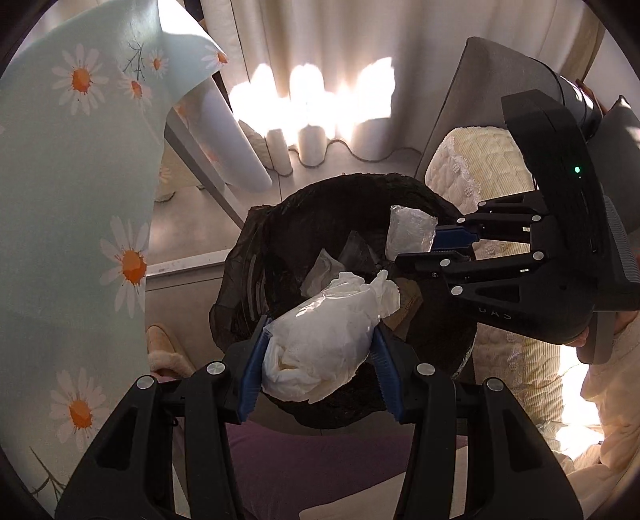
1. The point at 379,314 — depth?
10.8 cm
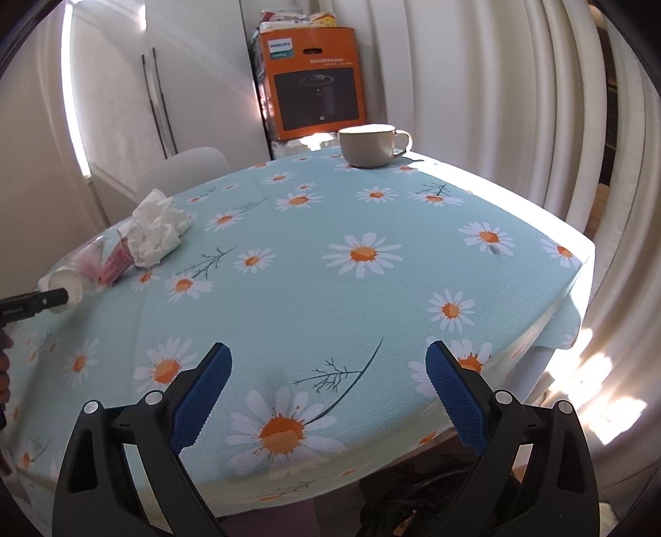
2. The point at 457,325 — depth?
14.7 cm
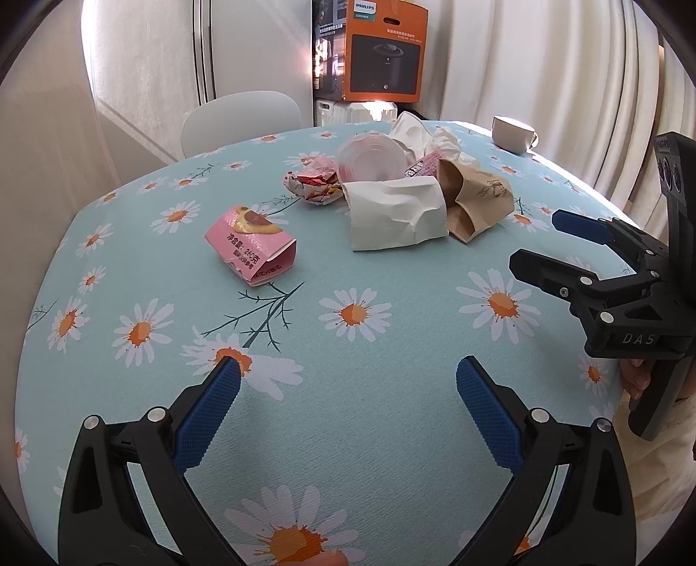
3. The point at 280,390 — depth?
12.1 cm
